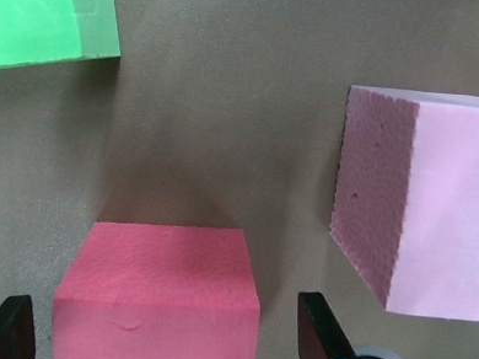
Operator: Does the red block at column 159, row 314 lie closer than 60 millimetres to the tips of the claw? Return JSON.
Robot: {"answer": true}
